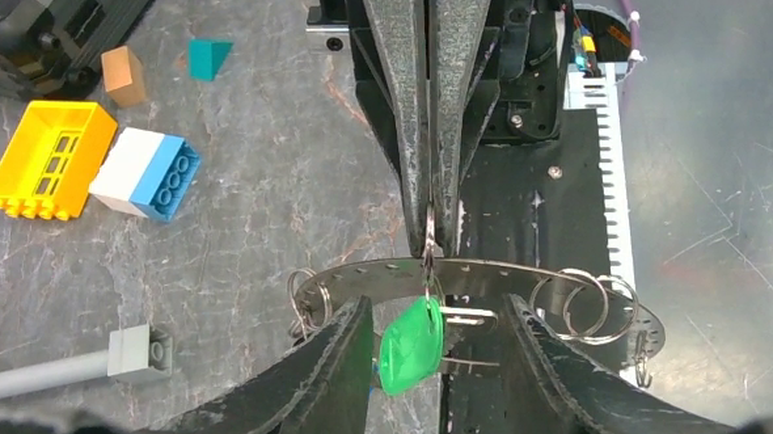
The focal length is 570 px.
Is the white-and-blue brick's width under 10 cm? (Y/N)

Y

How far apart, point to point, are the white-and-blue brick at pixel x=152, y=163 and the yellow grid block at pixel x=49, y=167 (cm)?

12.6

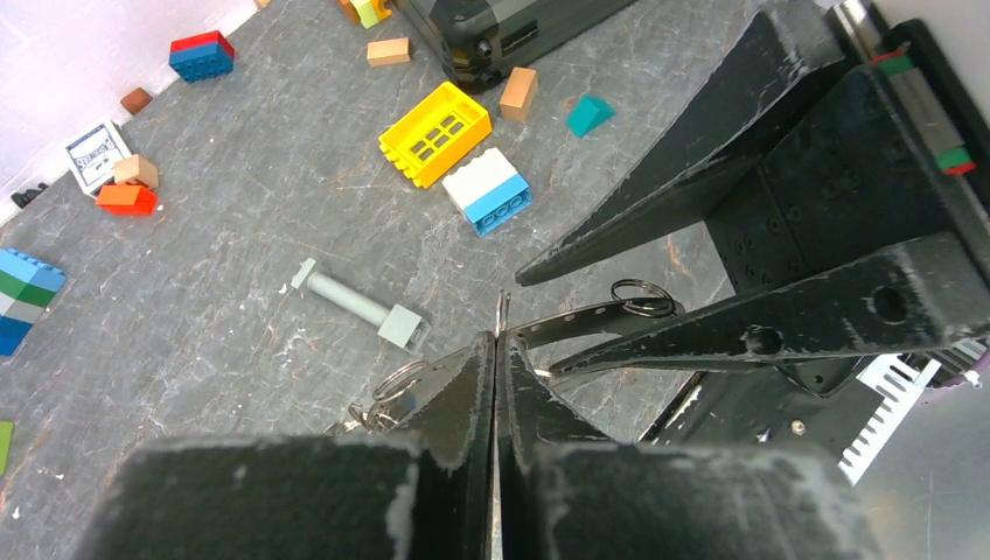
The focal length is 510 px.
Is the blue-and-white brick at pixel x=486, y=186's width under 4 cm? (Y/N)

N

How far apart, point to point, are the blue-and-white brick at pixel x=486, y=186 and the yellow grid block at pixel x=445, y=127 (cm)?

9.7

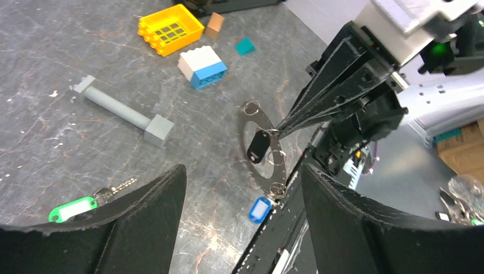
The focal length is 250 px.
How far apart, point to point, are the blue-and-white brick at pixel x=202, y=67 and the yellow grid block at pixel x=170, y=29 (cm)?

11.6

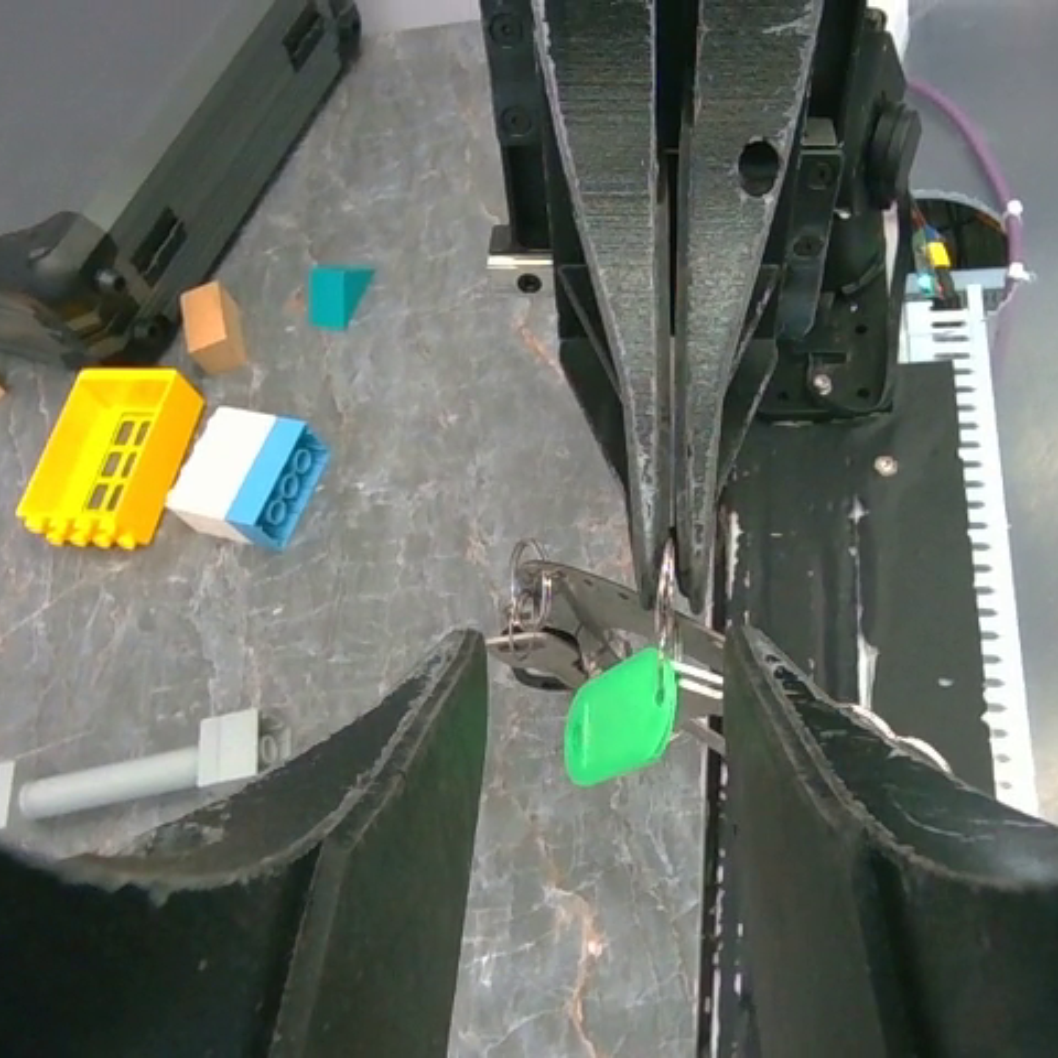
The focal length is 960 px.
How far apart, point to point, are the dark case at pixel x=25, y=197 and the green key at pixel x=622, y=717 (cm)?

52.6

